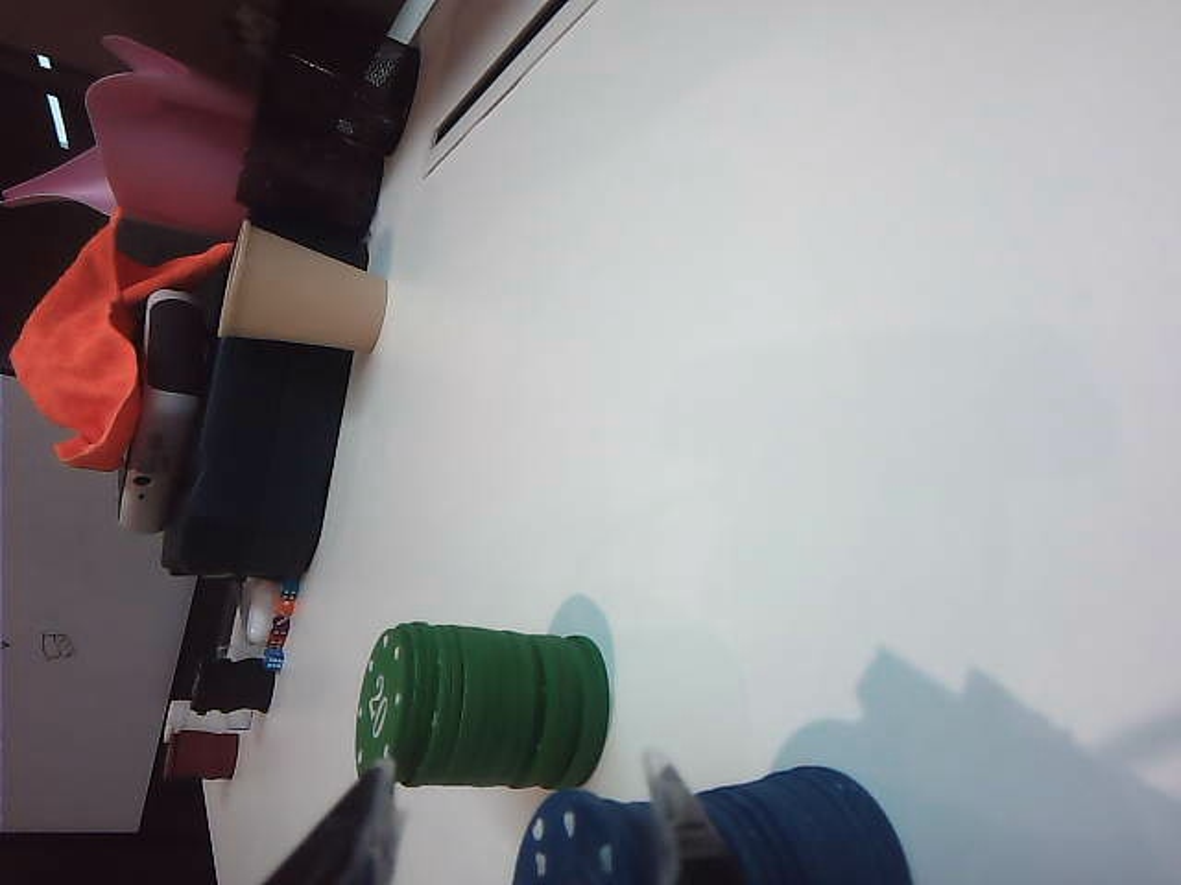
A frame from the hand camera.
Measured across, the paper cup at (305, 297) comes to 6 cm.
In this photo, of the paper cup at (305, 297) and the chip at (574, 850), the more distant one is the paper cup.
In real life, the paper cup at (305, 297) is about 9 cm long.
